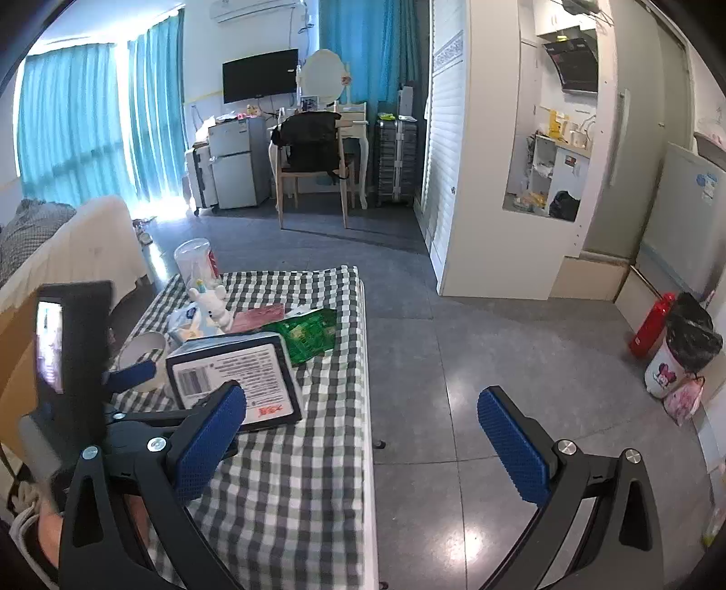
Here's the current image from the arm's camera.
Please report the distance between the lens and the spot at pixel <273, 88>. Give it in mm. ~1806 millimeters
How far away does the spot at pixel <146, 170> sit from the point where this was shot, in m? ~2.313 meters
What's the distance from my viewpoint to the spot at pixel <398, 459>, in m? ~0.693 meters
